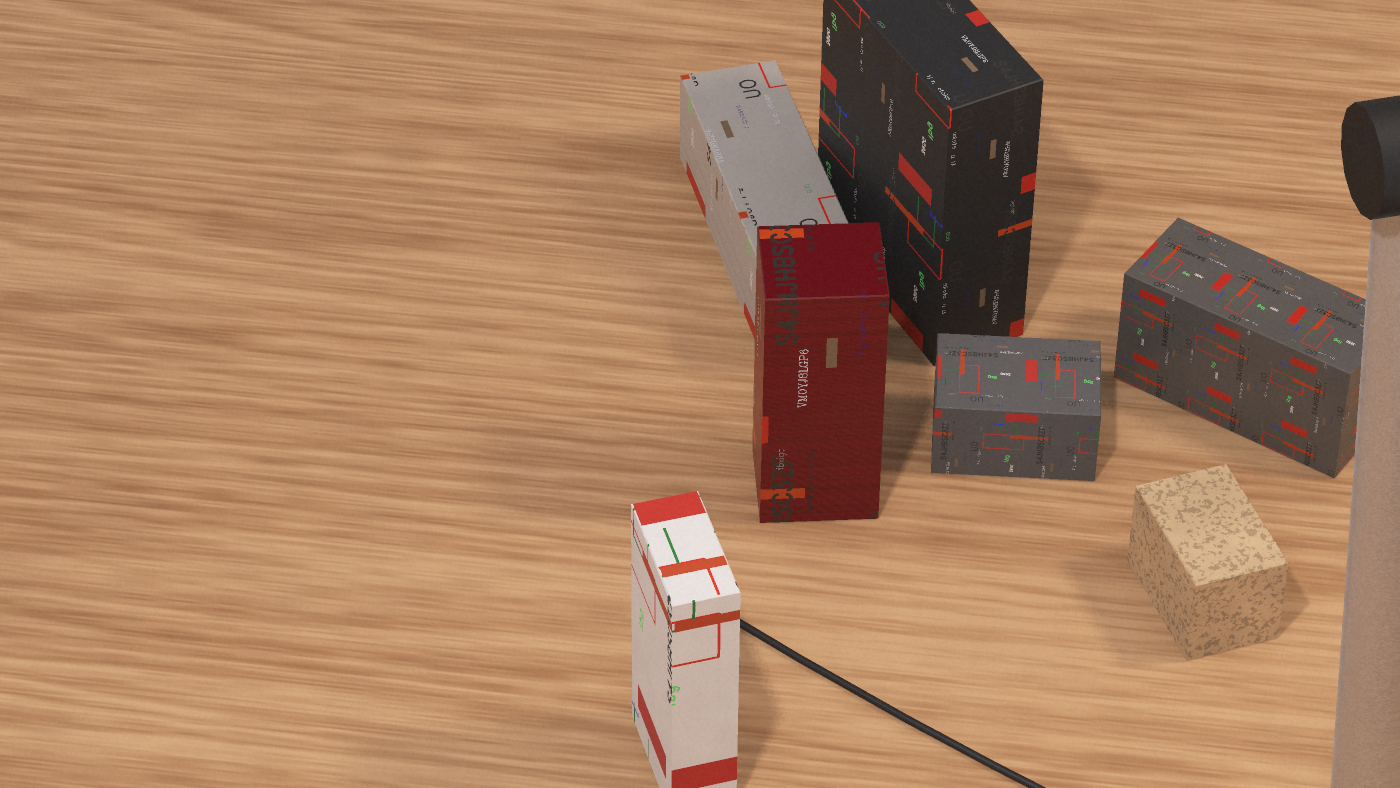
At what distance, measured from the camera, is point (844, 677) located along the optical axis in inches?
95.33

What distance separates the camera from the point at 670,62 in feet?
9.32

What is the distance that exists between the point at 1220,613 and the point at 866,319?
0.27 meters

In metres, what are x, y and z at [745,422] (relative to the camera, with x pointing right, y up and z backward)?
(0.028, -0.018, -2.580)

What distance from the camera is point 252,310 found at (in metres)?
2.65

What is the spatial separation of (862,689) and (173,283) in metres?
0.56

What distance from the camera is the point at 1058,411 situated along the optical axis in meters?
2.51

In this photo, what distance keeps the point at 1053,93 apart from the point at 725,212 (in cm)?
29.2

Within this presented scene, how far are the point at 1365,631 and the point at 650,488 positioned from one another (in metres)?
0.64

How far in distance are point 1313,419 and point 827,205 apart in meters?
0.34

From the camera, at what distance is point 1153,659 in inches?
95.82

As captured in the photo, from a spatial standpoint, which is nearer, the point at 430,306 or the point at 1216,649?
the point at 1216,649

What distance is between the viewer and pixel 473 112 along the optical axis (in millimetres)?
2801

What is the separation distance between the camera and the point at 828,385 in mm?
2439

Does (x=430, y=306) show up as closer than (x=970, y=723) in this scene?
No

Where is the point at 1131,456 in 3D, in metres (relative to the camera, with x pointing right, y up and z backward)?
(0.266, -0.039, -2.560)

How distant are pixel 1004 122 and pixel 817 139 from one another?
0.30 m

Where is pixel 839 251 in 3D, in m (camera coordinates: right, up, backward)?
(0.081, 0.083, -2.422)

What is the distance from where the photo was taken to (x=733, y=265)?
2.66 m

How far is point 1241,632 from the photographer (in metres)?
2.43
